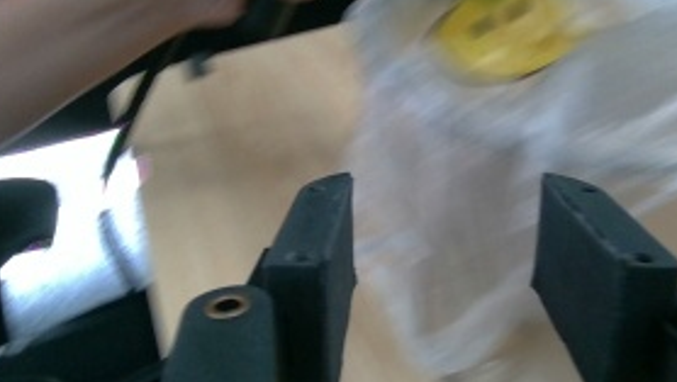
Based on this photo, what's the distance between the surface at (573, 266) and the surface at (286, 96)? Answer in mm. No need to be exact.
About 405 millimeters

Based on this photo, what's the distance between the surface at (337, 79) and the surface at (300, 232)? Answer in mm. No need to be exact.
About 416 millimeters

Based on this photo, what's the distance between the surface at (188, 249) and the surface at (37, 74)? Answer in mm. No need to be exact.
About 129 millimeters

